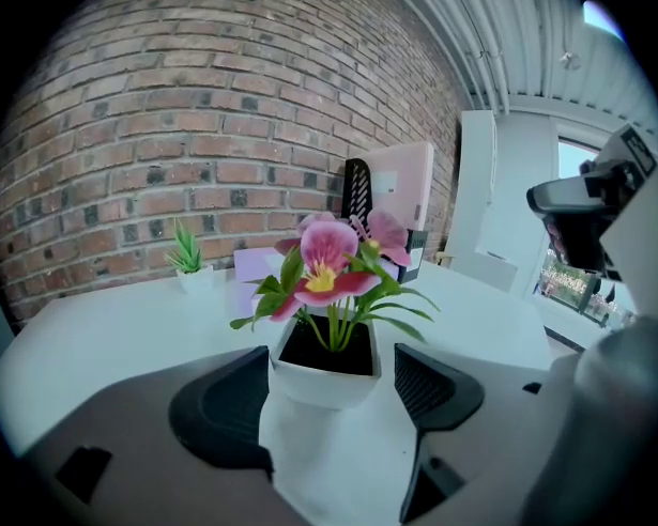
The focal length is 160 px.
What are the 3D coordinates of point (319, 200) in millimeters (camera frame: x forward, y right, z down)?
(473, -30, -191)

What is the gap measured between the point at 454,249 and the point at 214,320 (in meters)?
1.43

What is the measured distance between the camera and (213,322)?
193mm

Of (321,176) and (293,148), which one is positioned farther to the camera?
(321,176)

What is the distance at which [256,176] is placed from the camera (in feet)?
1.15

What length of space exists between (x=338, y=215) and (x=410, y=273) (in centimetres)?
29.8

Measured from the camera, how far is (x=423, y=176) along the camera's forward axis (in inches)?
11.97

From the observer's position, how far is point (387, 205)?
0.39m

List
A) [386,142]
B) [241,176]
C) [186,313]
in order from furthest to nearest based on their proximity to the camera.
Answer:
[386,142]
[241,176]
[186,313]

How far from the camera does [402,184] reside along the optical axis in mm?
347

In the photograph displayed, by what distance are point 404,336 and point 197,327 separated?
285 millimetres

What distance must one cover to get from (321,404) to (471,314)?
0.32 m

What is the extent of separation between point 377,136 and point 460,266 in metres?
1.11

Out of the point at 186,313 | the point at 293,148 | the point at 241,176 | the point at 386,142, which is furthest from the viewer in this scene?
the point at 386,142

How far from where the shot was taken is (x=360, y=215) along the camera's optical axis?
1.510ft

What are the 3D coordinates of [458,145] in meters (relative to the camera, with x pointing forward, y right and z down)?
(0.993, 1.121, -1.038)

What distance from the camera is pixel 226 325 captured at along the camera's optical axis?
19.3 cm

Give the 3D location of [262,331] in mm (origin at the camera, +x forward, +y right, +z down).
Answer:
(191, -86, 89)

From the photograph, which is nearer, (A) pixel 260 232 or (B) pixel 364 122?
(A) pixel 260 232

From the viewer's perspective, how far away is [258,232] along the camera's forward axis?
40.1 cm

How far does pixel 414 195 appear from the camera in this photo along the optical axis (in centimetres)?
33.0

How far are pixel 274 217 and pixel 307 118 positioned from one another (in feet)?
0.98
